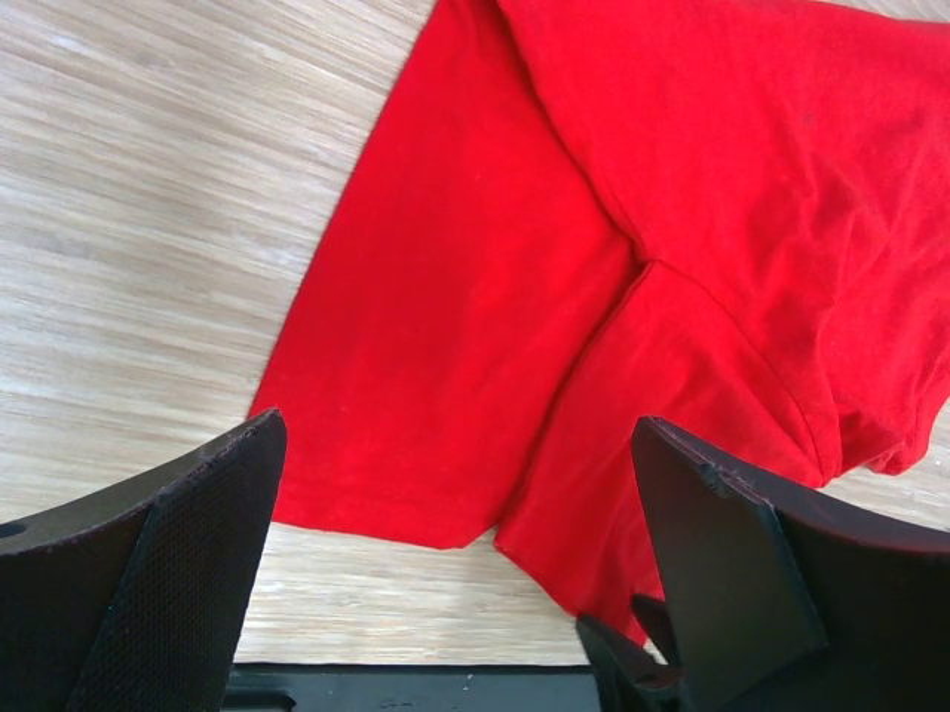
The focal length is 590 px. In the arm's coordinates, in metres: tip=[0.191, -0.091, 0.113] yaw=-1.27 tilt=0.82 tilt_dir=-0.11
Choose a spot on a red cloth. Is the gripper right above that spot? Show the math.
Red cloth: at (618, 211)
Spot straight below the gripper: (368, 370)
Offset right in the picture ~ 0.119 m
Offset up in the picture ~ 0.069 m
Picture right, in the arm's axes = (cos(yaw), sin(yaw)) = (cos(-1.27), sin(-1.27)) = (0.296, -0.955)
Picture up, in the arm's axes = (-sin(yaw), cos(yaw)) = (0.955, 0.296)
Move = offset right * picture right + offset up * picture up = 0.119 * (0.296, -0.955) + 0.069 * (0.955, 0.296) = (0.101, -0.093) m
New position = tip + move = (0.191, -0.091) + (0.101, -0.093) = (0.292, -0.184) m
Distance to move = sqrt(0.101**2 + (-0.093)**2) = 0.137 m
Lined up (within 0.02 m)? 0.137 >= 0.02, so no
